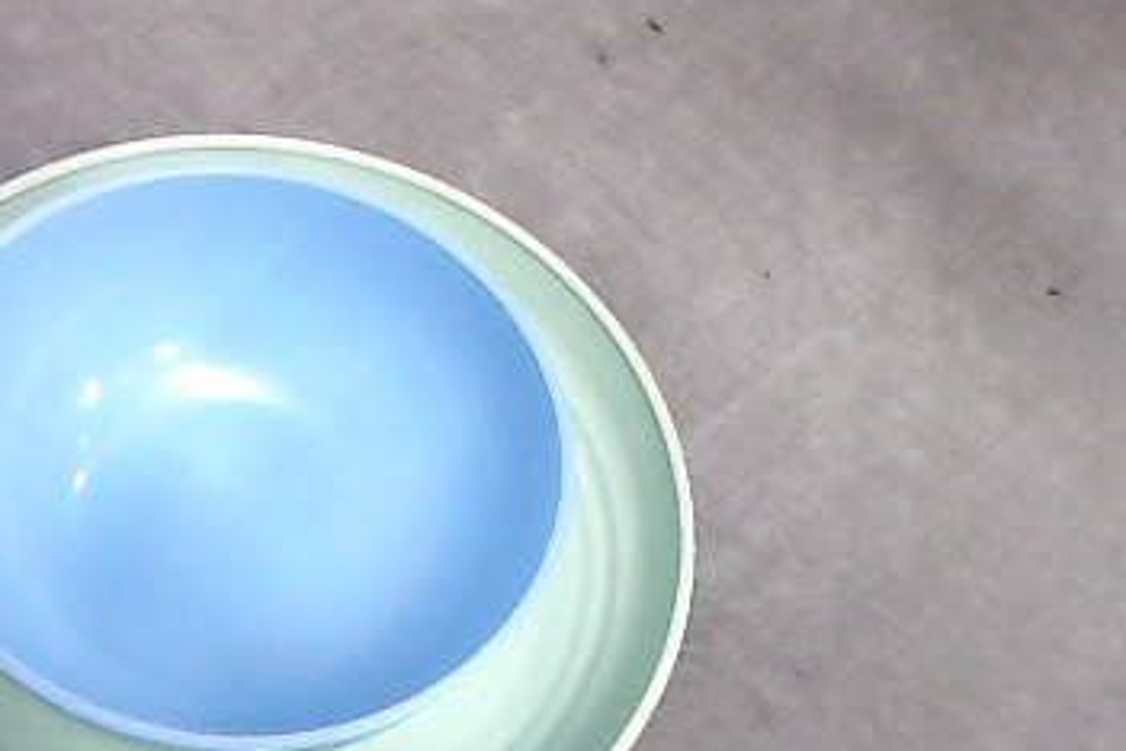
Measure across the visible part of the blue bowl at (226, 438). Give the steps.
Real size ≈ 13.0 cm
Edge pixels: (3, 236), (443, 676)
Size in pixels = √((443 − 3)² + (676 − 236)²) = 622 px
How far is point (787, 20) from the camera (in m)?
0.470
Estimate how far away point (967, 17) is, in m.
0.491
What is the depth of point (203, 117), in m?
0.403
